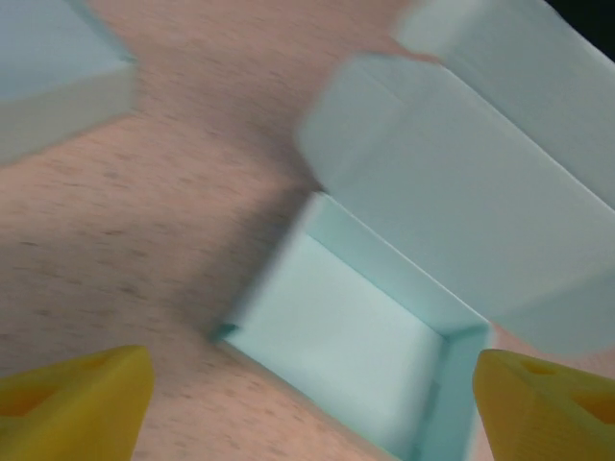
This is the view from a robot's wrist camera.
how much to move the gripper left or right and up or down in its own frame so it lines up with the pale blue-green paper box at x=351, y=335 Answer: Right: 2.5 cm, then down: 10.1 cm
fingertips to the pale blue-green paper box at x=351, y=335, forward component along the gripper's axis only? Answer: 12.1 cm
